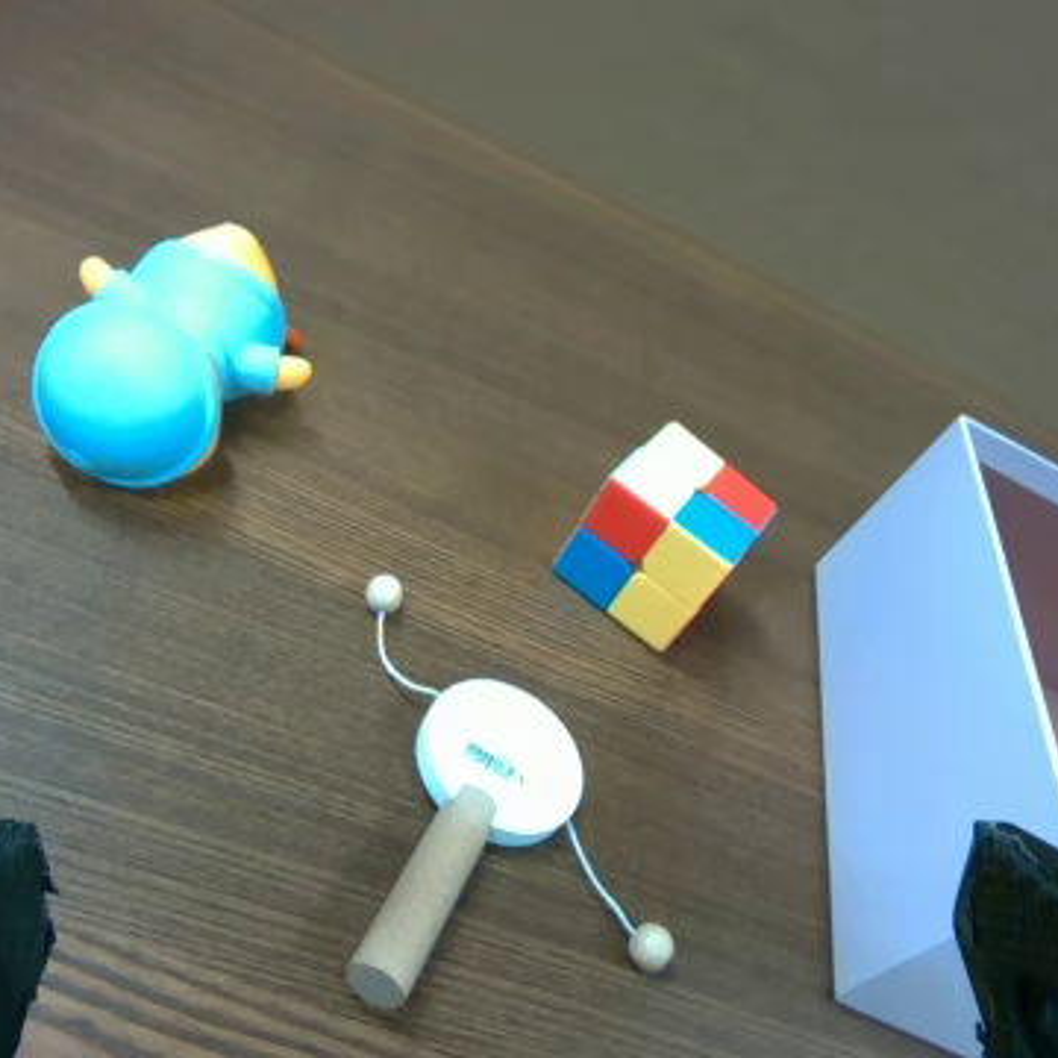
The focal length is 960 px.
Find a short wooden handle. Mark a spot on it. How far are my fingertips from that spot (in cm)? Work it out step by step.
Where the fingertips would meet: at (497, 867), depth: about 9.5 cm
Short wooden handle: at (398, 944), depth: about 21.4 cm
Ahead = object depth - fingertip depth = 21.4 - 9.5 = 11.9 cm
Right of the fingertips: about -2.3 cm
Down from the fingertips: about 6.0 cm
Distance = sqrt(ahead^2 + right^2 + down^2) = sqrt(11.9^2 + (-2.3)^2 + 6.0^2) = 13.5 cm
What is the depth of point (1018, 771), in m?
0.242
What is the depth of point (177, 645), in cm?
26.3
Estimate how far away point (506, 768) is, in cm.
26.8
